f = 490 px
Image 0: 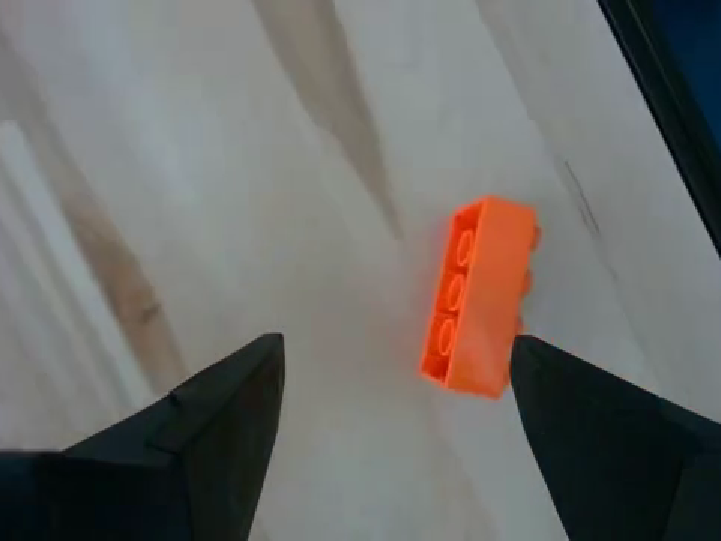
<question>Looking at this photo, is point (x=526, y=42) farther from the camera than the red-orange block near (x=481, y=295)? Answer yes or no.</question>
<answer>Yes.</answer>
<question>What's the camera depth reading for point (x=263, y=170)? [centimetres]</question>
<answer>About 18.0 centimetres.</answer>
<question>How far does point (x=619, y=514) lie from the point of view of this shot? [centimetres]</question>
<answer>About 7.1 centimetres.</answer>
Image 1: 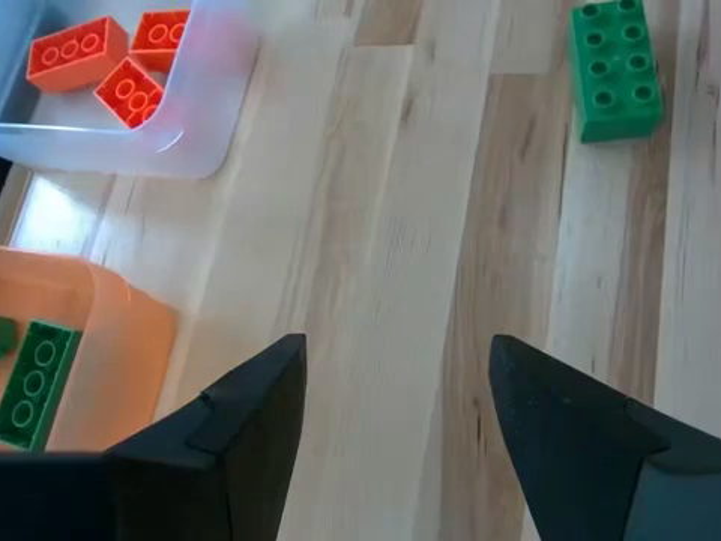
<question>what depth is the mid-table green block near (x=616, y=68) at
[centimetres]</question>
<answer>About 21.7 centimetres.</answer>
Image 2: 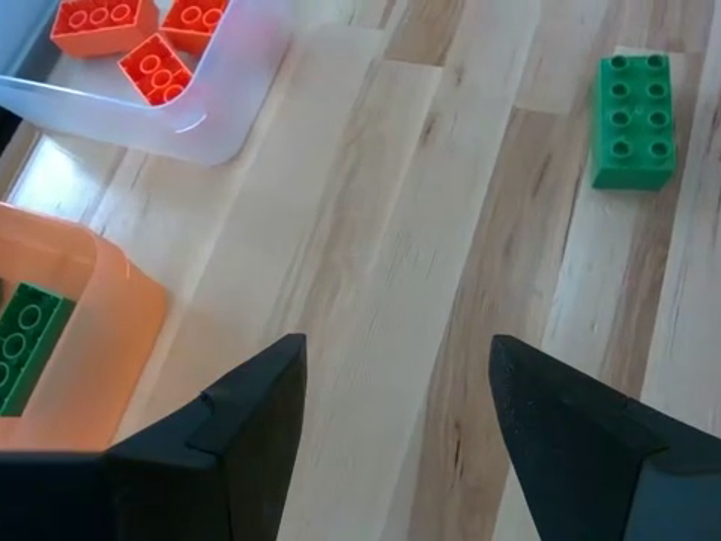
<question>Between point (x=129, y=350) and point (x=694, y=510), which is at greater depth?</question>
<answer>Point (x=129, y=350).</answer>
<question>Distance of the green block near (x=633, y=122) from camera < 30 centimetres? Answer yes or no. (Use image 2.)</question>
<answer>Yes.</answer>
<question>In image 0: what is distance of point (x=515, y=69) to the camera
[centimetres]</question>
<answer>About 19.8 centimetres.</answer>
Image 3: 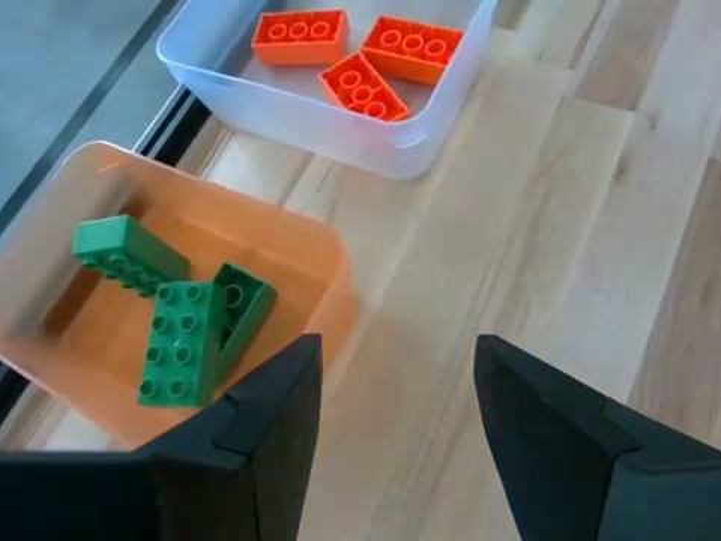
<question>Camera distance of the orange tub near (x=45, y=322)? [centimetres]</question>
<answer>About 30.1 centimetres.</answer>
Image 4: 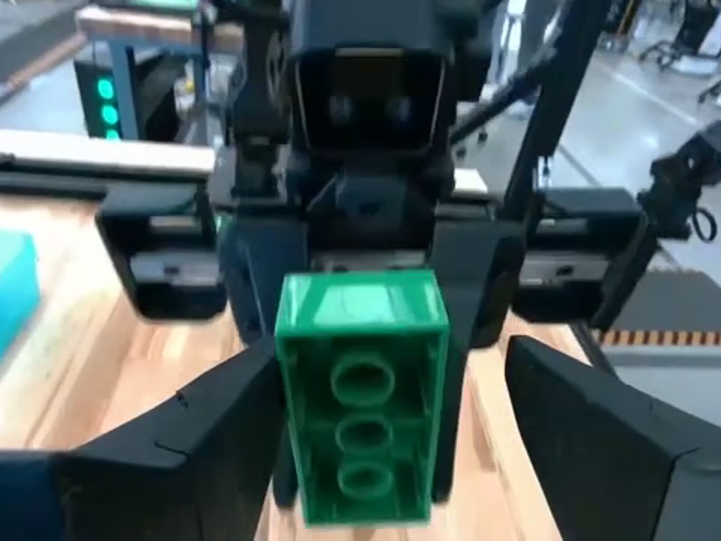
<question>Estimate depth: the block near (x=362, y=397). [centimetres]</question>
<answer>About 9.7 centimetres.</answer>
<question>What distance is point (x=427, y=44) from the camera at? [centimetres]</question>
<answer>About 13.6 centimetres.</answer>
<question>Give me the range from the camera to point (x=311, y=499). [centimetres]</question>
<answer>About 11.3 centimetres.</answer>
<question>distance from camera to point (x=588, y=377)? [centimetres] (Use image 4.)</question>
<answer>About 8.3 centimetres.</answer>
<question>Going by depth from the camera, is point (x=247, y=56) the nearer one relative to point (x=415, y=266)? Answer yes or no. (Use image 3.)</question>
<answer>No.</answer>
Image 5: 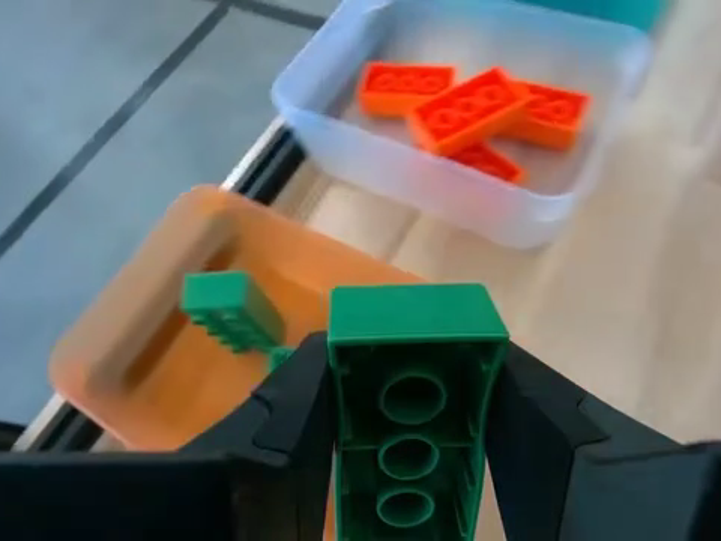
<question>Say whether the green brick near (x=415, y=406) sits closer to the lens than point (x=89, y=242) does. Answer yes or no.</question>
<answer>Yes.</answer>
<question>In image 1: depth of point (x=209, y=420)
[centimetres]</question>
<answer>About 6.6 centimetres.</answer>
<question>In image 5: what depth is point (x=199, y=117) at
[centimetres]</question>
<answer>About 163.0 centimetres.</answer>
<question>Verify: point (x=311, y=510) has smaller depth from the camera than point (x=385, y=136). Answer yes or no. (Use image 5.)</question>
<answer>Yes.</answer>
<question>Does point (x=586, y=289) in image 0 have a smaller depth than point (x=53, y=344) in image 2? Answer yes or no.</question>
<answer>Yes.</answer>
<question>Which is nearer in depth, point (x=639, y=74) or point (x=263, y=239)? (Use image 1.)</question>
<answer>Point (x=639, y=74).</answer>
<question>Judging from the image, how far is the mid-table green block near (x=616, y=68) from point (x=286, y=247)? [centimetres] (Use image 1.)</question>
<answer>About 17.8 centimetres.</answer>
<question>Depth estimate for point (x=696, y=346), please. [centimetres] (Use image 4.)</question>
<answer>About 185.1 centimetres.</answer>
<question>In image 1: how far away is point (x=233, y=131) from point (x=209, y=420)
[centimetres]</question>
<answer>About 25.2 centimetres.</answer>
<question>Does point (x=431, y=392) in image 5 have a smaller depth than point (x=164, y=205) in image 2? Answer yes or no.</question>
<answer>Yes.</answer>
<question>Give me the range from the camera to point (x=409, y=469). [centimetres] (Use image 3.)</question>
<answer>About 23.7 centimetres.</answer>
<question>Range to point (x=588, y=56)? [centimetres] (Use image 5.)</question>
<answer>About 28.8 centimetres.</answer>
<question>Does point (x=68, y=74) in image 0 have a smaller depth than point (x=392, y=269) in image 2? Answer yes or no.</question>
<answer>Yes.</answer>
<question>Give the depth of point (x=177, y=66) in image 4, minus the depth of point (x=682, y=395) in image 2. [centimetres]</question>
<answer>212.1 centimetres.</answer>
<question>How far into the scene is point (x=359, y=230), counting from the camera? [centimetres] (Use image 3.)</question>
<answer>About 29.6 centimetres.</answer>
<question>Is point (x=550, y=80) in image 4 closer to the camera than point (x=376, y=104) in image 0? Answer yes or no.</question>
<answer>No.</answer>
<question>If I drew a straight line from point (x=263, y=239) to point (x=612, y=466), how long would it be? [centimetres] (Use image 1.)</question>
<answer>About 22.2 centimetres.</answer>
